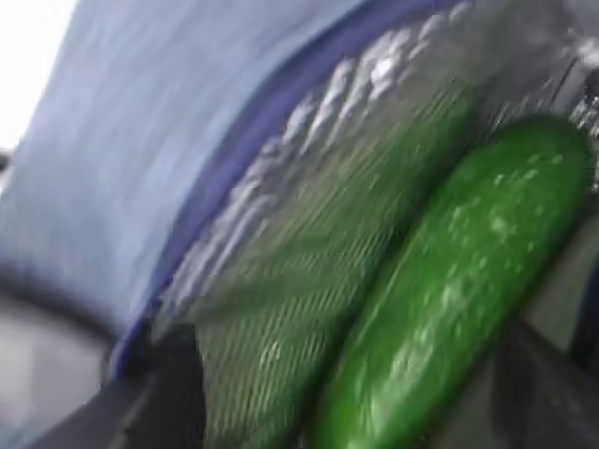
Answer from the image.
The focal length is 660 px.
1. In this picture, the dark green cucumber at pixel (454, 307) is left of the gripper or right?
right
